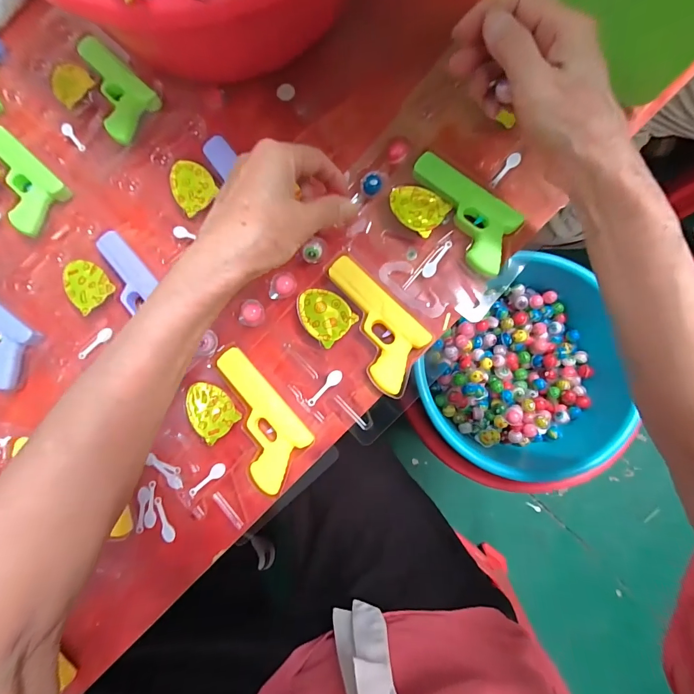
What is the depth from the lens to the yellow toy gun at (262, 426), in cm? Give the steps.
Opposite edges: (221, 353), (302, 449)
True size parallel to the image plane ≈ 10.6 cm
Size in pixels = sqrt((302 - 221)^2 + (449 - 353)^2) = 126 px
Focal length ≈ 370 px
Distance from the camera = focal length * true size / size in pixels = 370 * 10.6 / 126 = 31.1 cm
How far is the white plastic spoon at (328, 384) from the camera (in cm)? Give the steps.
Opposite edges: (307, 404), (341, 371)
True size parallel to the image plane ≈ 4.1 cm
Size in pixels = sqrt((341 - 307)^2 + (404 - 371)^2) = 47 px
Distance from the camera = focal length * true size / size in pixels = 370 * 4.1 / 47 = 32.3 cm
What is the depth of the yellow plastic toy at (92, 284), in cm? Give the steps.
Opposite edges: (68, 262), (101, 304)
True size parallel to the image plane ≈ 5.0 cm
Size in pixels = sqrt((101 - 68)^2 + (304 - 262)^2) = 53 px
Distance from the camera = focal length * true size / size in pixels = 370 * 5.0 / 53 = 34.9 cm
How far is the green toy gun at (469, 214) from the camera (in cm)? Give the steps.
Opposite edges: (414, 163), (515, 232)
True size parallel to the image plane ≈ 10.7 cm
Size in pixels = sqrt((515 - 414)^2 + (232 - 163)^2) = 122 px
Distance from the camera = focal length * true size / size in pixels = 370 * 10.7 / 122 = 32.5 cm
